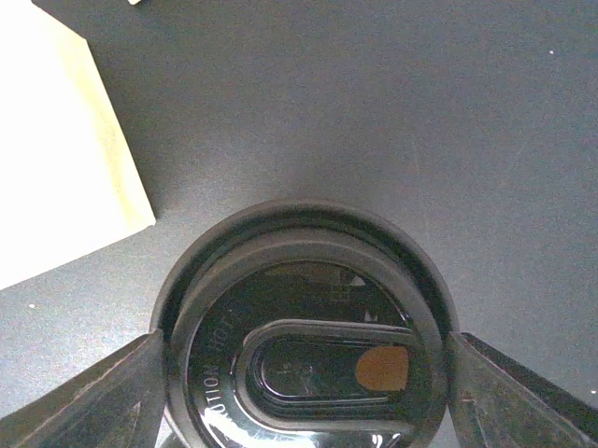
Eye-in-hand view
The camera sees point (93, 280) at a depth of 0.215 m.
The camera sees point (176, 413) at a depth of 0.093 m.
The camera sees point (202, 167) at a depth of 0.209 m.
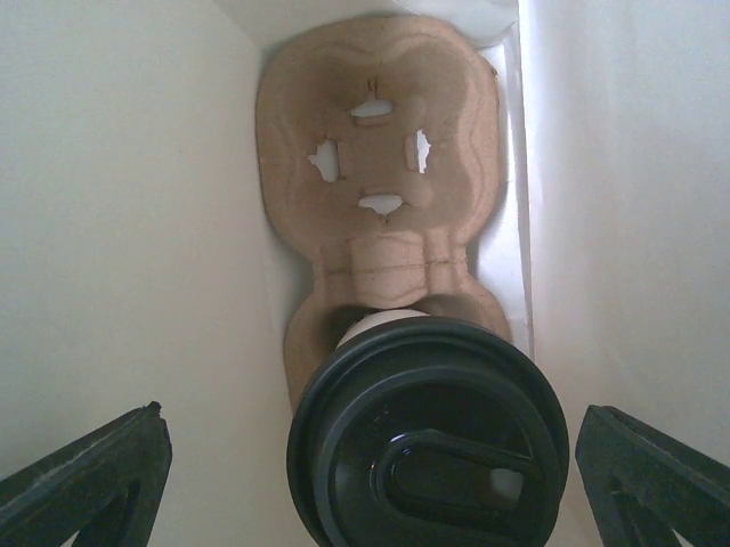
The camera sees point (45, 491) at a depth of 0.061 m.
The camera sees point (681, 474) at a depth of 0.064 m.
The camera sees point (129, 520) at a depth of 0.082 m.
